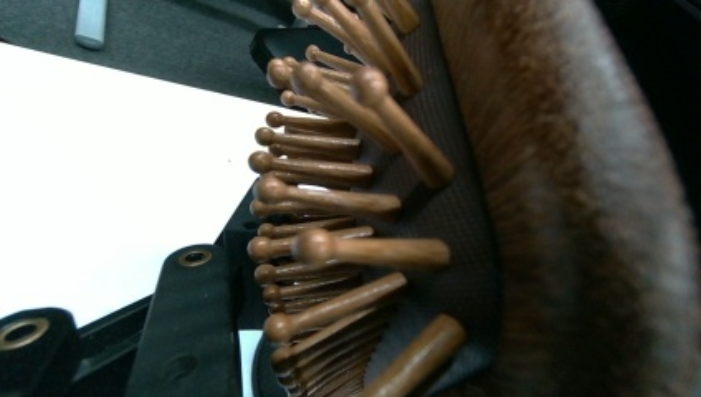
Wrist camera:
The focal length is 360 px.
the surface at x=369, y=296 distance from viewpoint (centimetres): 6.7
measured depth of the surface at x=7, y=134 (centimetres): 20.1
farther from camera (the surface at x=402, y=202 vs the surface at x=35, y=248): surface at x=35, y=248
shallower of the surface at x=139, y=17 and the surface at x=316, y=172: surface at x=316, y=172
